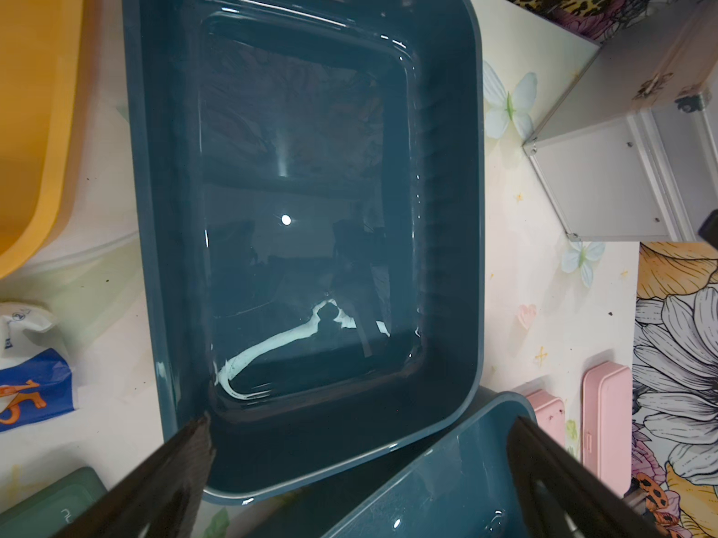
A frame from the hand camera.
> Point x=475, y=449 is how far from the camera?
381 millimeters
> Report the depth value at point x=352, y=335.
296 millimeters
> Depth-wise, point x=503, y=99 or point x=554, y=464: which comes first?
Point x=554, y=464
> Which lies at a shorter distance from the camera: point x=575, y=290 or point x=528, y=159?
Point x=528, y=159
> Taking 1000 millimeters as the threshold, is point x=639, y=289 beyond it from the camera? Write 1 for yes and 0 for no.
0
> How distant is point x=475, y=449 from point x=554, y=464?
356 millimeters
